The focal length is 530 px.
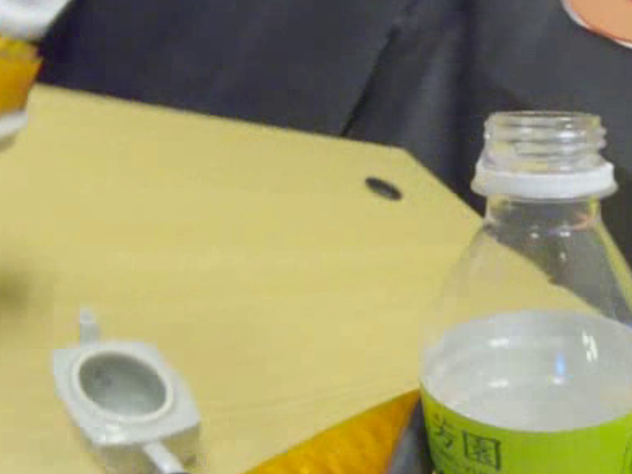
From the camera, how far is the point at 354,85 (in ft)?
3.421

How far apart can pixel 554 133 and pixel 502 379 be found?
5.9 cm

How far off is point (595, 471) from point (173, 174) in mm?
563

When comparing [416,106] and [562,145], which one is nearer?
[562,145]

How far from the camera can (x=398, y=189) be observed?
0.751 m

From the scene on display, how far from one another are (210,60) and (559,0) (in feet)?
2.143

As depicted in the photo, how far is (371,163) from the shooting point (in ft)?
2.681

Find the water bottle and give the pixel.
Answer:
(543, 414)

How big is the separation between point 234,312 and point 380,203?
0.332m

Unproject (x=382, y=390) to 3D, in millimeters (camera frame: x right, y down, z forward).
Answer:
(41, 130, 379)

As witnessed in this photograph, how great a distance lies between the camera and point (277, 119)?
1052 mm

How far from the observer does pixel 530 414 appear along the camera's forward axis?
3.66 inches

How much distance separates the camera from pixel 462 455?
0.106 metres

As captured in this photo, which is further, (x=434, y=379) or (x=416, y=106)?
(x=416, y=106)

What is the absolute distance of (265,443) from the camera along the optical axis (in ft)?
1.005

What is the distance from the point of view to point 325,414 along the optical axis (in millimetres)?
342

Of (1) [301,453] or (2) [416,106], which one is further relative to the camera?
(2) [416,106]

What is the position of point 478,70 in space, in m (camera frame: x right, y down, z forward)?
(0.256, -0.311, 0.782)
